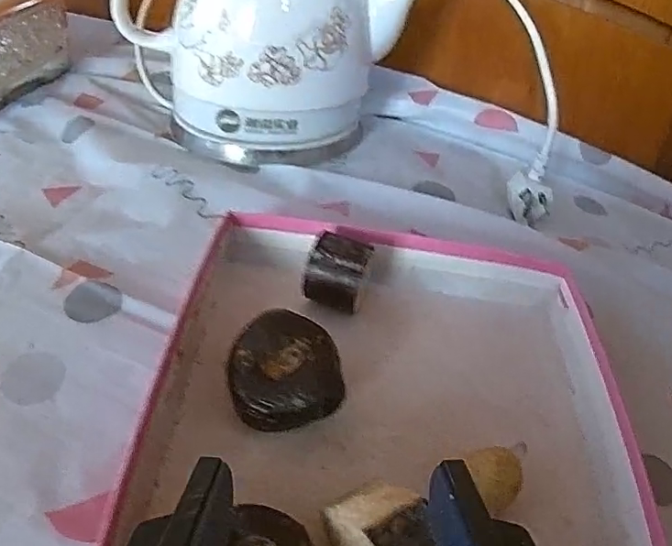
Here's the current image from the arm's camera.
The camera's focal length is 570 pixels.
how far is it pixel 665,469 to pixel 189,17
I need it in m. I'd say 0.393 m.
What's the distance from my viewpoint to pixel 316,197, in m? I'd estimate 0.350 m.
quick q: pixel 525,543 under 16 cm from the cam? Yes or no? Yes
